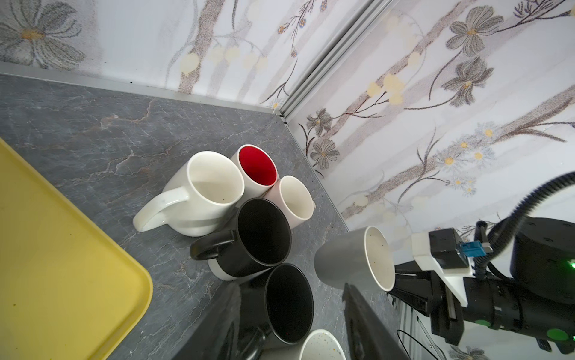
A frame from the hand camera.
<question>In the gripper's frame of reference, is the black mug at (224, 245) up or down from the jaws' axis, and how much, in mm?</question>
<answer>85 down</answer>
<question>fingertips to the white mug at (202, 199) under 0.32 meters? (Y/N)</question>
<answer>Y</answer>
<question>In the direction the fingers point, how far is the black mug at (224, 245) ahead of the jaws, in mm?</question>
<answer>118</answer>
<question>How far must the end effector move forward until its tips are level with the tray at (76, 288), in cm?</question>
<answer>6.9</answer>
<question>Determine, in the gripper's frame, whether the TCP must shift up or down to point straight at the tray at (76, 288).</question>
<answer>down</answer>
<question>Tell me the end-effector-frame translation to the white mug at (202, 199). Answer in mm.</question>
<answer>106 to the left; 40 down; 142 forward</answer>
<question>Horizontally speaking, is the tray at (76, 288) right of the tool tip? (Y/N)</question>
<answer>N</answer>
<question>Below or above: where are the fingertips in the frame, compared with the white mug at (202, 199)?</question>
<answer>below</answer>
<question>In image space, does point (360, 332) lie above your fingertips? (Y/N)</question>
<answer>N</answer>
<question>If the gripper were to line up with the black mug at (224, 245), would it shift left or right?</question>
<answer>left</answer>
